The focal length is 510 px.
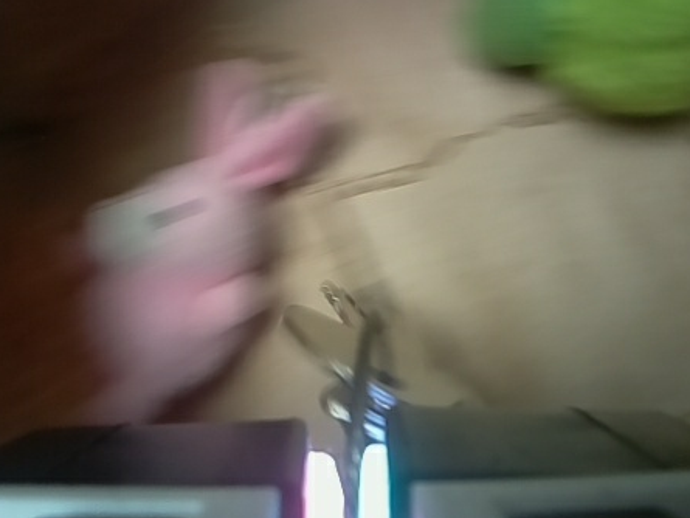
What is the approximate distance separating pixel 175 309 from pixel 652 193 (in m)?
0.132

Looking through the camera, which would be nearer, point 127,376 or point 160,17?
point 127,376

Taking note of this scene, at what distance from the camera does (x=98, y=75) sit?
17.2cm

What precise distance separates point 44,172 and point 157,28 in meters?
0.064

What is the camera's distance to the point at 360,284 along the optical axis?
0.153m

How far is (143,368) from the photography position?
0.449 ft

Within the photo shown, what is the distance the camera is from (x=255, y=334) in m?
0.159

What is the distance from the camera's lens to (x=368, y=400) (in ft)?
0.491

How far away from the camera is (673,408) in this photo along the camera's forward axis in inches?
5.28

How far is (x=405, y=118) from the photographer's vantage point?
154 millimetres

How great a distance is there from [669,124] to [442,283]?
7.4 centimetres

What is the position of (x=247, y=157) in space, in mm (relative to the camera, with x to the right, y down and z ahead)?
(-27, -28, 143)

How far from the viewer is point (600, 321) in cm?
13.9

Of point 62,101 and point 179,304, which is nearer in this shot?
point 179,304

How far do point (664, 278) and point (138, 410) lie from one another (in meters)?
0.148

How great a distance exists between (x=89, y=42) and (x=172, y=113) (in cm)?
3.6

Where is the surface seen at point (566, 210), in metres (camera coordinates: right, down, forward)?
(0.062, -0.014, 0.143)

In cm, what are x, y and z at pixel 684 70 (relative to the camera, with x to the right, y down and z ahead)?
(7.5, -4.1, 11.0)

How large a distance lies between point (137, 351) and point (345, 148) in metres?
0.084

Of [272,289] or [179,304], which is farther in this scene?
[272,289]

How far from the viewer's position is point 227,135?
146 mm
